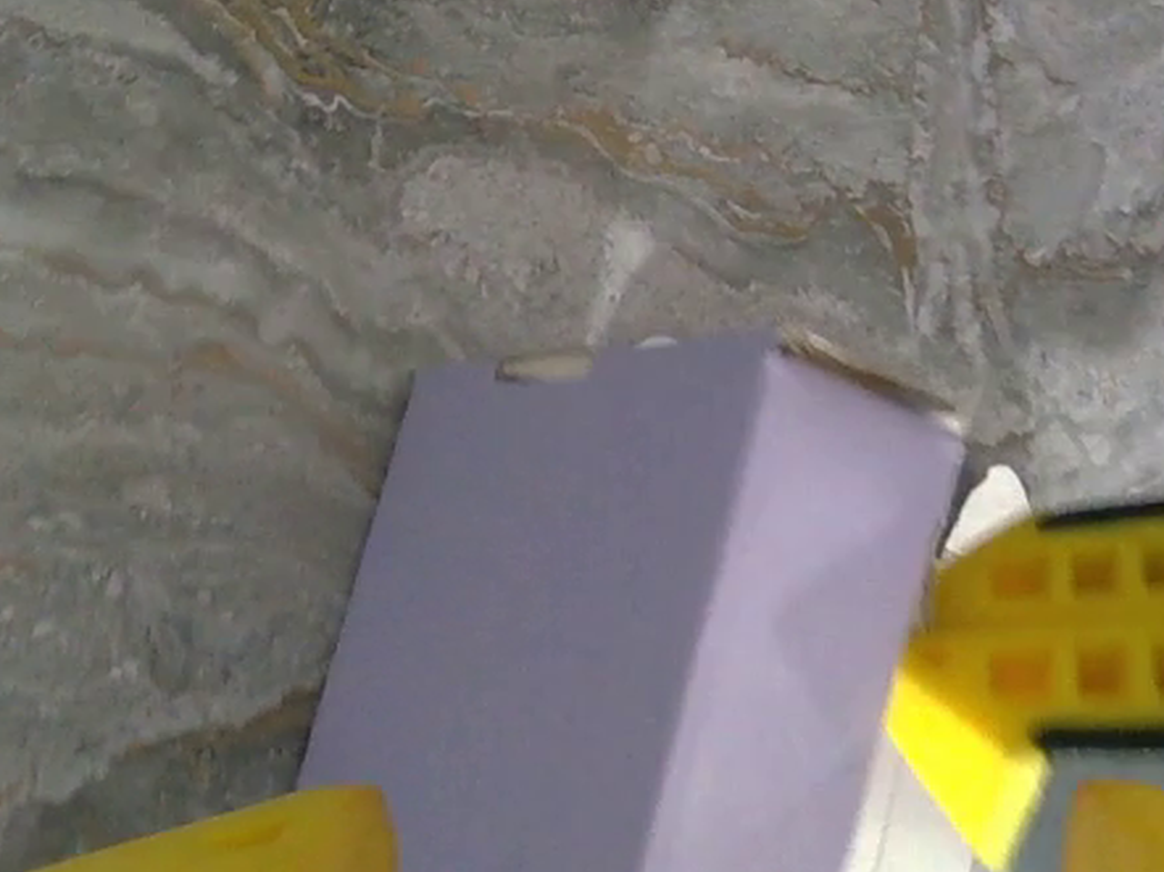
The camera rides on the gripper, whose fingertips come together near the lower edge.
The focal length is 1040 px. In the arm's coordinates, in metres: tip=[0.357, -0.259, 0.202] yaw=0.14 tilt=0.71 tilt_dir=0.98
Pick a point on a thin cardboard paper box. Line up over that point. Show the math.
Thin cardboard paper box: pixel (635, 596)
Going straight down, the gripper lands at: (419, 677)
Offset right in the picture ~ 0.017 m
Offset up in the picture ~ 0.018 m
Picture right, in the arm's axes = (cos(yaw), sin(yaw)) = (cos(0.14), sin(0.14)) = (0.990, 0.140)
Picture up, in the arm's axes = (-sin(yaw), cos(yaw)) = (-0.140, 0.990)
Move = offset right * picture right + offset up * picture up = 0.017 * (0.990, 0.140) + 0.018 * (-0.140, 0.990) = (0.014, 0.020) m
Goal = tip + move = (0.357, -0.259) + (0.014, 0.020) = (0.371, -0.239) m
Length of the move = sqrt(0.014**2 + 0.020**2) = 0.024 m
Already lined up (within 0.02 m)? 0.024 >= 0.02, so no
